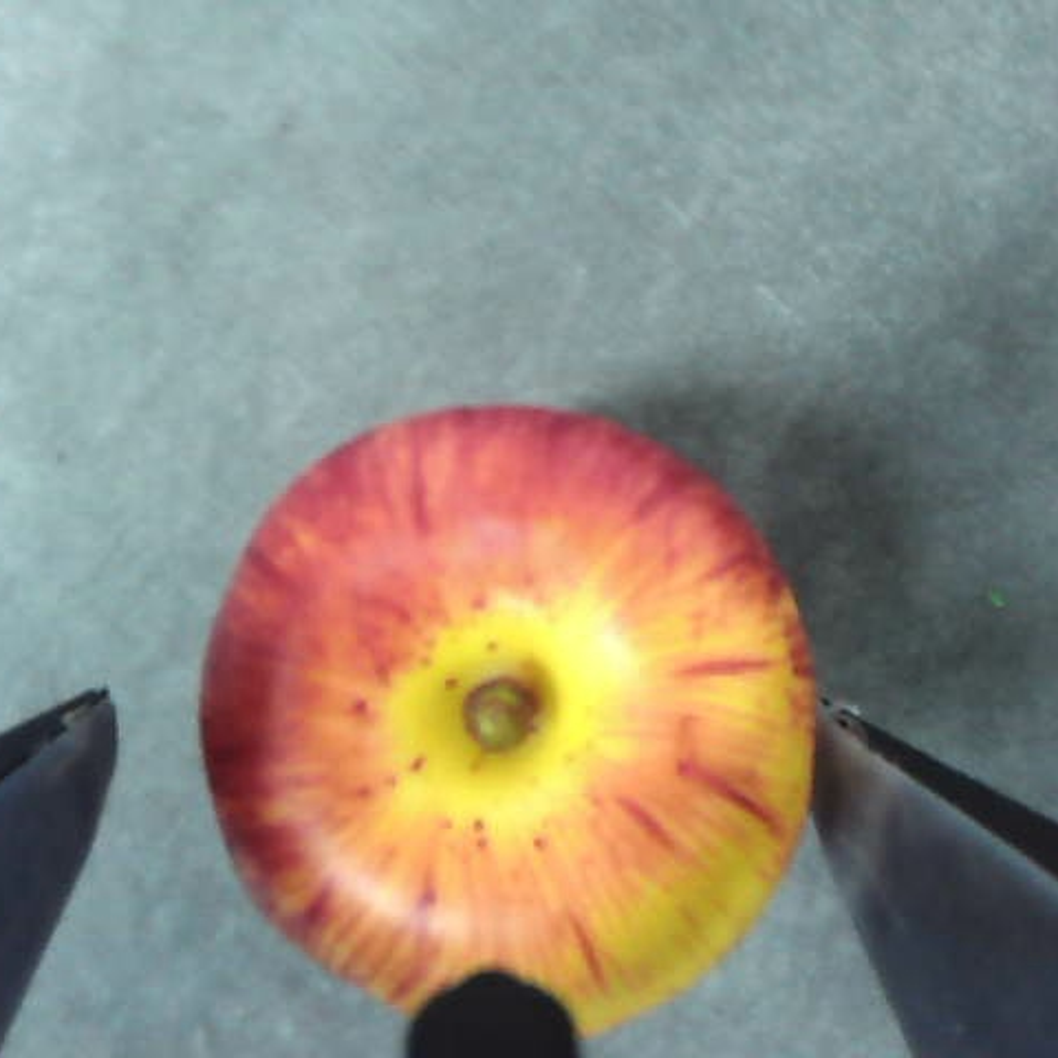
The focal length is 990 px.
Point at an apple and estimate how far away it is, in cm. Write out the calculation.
Pixel: (510, 706)
Opposite edges: (203, 676), (811, 750)
Apparent span = sqrt((811 - 203)^2 + (750 - 676)^2) = 612 px
Actual span: about 6.1 cm
Distance = focal length * actual span / apparent span = 990 * 6.1 / 612 = 9.9 cm
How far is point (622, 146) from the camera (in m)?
0.156
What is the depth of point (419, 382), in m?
0.162
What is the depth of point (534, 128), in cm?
16.0
